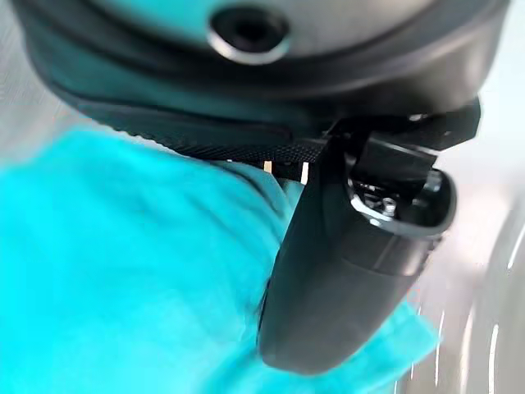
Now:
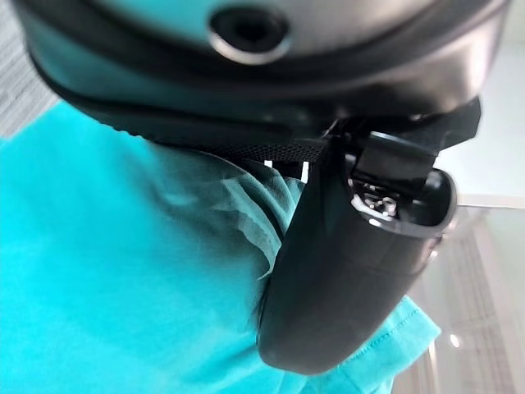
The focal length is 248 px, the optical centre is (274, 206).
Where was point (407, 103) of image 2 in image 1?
on the gripper
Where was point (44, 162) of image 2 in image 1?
hidden
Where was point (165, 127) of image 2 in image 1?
on the gripper
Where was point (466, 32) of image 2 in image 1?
on the gripper
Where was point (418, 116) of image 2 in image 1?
on the gripper
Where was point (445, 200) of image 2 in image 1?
on the gripper
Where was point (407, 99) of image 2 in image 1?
on the gripper
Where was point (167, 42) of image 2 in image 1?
on the gripper
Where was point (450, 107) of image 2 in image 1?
on the gripper
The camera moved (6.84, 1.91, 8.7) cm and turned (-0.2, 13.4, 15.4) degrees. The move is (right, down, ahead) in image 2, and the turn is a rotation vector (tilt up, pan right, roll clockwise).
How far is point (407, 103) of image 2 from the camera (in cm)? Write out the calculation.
In image 1: it moves with the camera, so can't triangulate
Estimated depth ≈ 6.1 cm
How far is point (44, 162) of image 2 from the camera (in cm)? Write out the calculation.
In image 1: hidden, so can't triangulate
Estimated depth ≈ 9.8 cm
